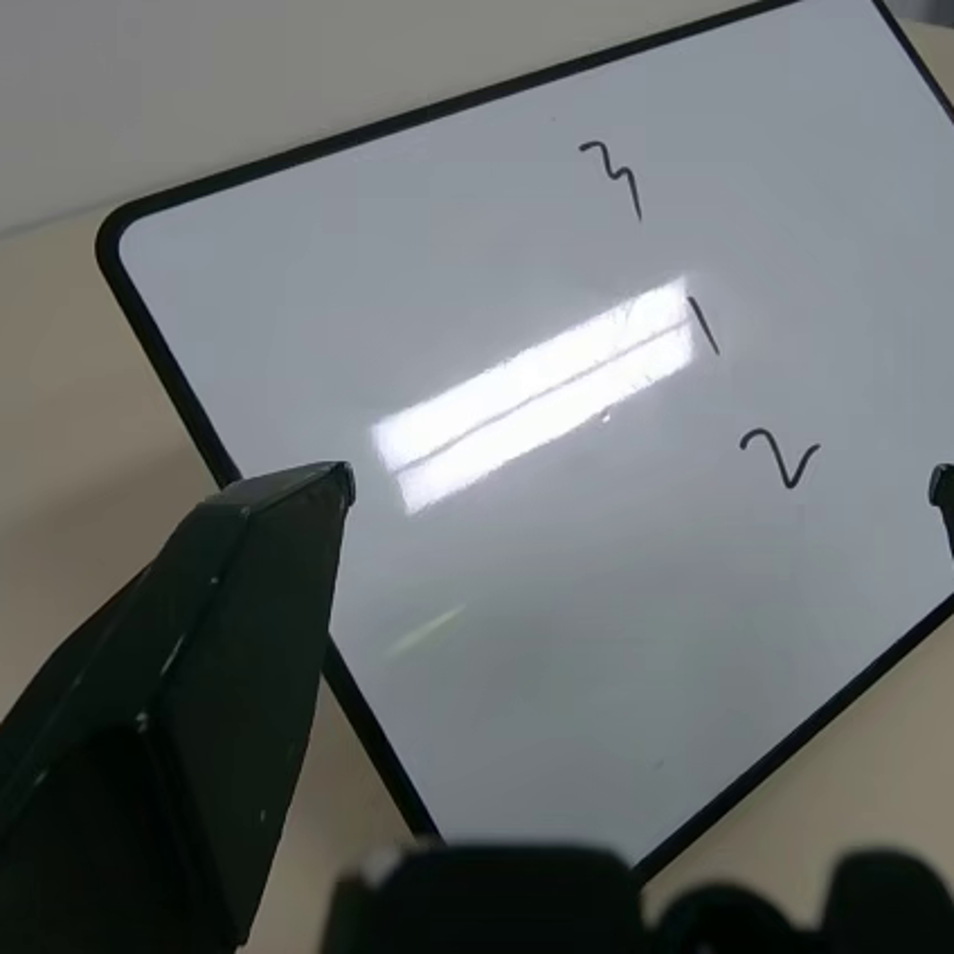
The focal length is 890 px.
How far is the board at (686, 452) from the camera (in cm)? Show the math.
True size ≈ 19.3 cm
Opposite edges: (483, 87), (834, 717)
Size in the image = sqrt((834 - 483)^2 + (717 - 87)^2) = 721 px
Depth = focal length * true size / size in the image = 890 * 19.3 / 721 = 23.8 cm
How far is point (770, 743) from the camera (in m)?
0.225
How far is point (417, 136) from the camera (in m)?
0.227
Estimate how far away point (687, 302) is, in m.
0.249
